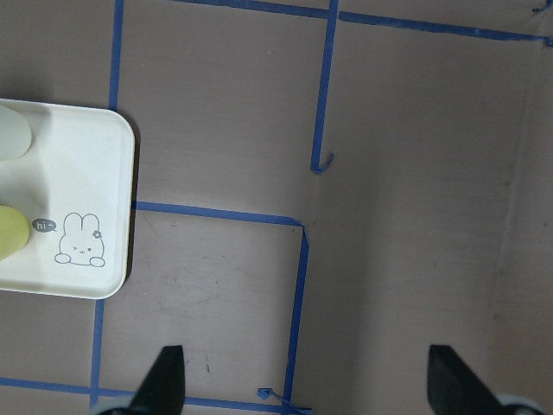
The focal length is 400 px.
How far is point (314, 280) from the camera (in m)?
0.488
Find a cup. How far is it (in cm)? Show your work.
Position in the image: (14, 225)
Endpoints: (14, 208), (14, 252)
Apparent size = 252 - 208 = 44 px
Real size ≈ 5.1 cm
Depth = focal length · real size / apparent size = 400 · 5.1 / 44 = 46.4 cm
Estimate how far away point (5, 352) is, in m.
0.494
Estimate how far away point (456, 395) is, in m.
0.123
